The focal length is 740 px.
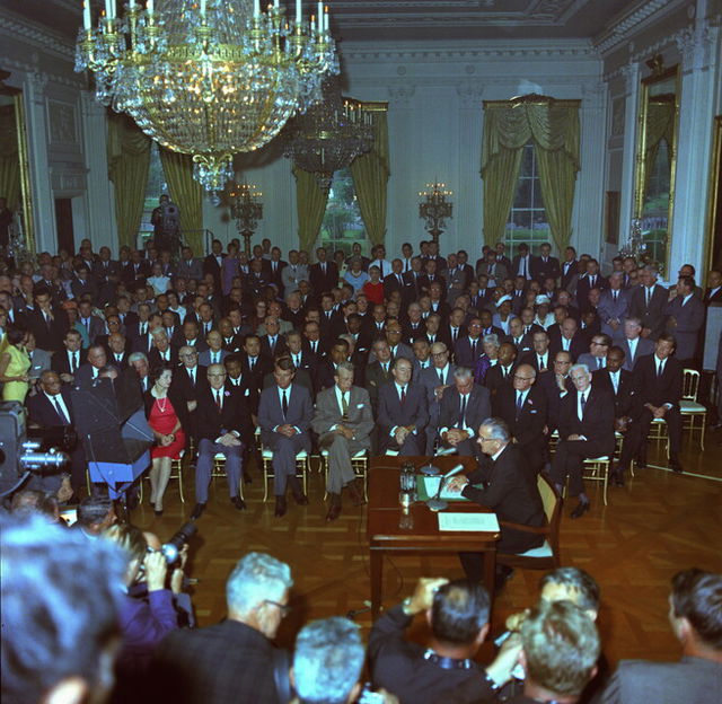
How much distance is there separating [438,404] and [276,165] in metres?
9.26

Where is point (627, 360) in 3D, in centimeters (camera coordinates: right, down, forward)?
(281, 9, 775)

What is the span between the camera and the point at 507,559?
15.8ft

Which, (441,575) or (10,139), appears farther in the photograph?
(10,139)

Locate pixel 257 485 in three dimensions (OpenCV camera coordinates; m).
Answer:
(-0.99, 1.29, 7.10)

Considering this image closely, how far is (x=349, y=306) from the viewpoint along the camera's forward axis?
30.1ft

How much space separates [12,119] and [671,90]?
963 cm

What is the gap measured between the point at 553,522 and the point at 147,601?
2.65 m

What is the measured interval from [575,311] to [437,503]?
509cm

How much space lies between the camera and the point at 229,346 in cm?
812

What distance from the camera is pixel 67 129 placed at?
43.1ft

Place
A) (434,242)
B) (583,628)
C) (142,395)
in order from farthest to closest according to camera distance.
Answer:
(434,242)
(142,395)
(583,628)

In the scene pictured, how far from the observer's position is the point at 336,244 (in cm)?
1541

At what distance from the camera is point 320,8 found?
508cm

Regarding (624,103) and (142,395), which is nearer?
(142,395)

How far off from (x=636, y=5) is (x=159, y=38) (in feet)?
29.2

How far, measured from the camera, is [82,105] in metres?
13.9

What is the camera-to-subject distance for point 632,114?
1226 centimetres

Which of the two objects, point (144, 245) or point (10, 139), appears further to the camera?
point (144, 245)

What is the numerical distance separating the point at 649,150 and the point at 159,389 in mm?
8587

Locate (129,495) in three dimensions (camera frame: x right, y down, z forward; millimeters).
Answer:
(-2025, 1256, 6438)

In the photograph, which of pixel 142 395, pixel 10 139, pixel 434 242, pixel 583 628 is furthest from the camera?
pixel 434 242

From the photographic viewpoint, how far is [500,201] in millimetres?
14828
